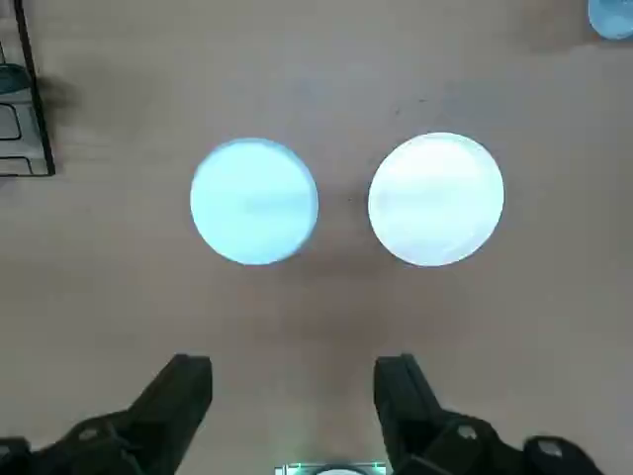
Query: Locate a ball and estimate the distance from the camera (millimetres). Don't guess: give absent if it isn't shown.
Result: absent
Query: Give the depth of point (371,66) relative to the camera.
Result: 494 millimeters.
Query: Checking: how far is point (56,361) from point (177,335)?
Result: 212 millimeters.
